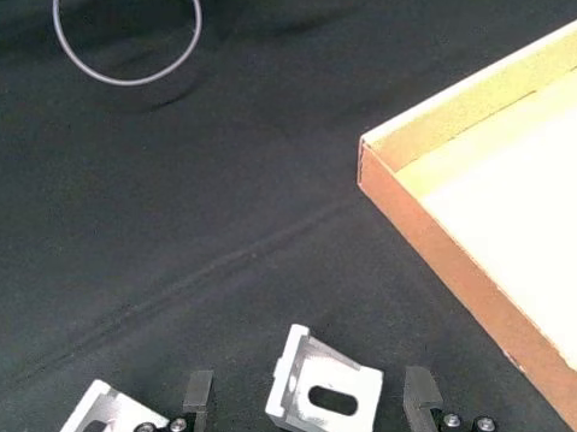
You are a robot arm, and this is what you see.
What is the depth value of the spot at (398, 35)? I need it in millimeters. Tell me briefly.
The spot at (398, 35) sits about 335 millimeters away.
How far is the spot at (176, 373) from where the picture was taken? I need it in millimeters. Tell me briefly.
219 millimeters or so.
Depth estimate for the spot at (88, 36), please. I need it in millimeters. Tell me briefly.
Depth: 349 millimeters.
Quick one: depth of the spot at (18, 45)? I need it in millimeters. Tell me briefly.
The depth is 349 millimeters.
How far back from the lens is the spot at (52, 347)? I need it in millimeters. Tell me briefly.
Estimated at 229 millimeters.
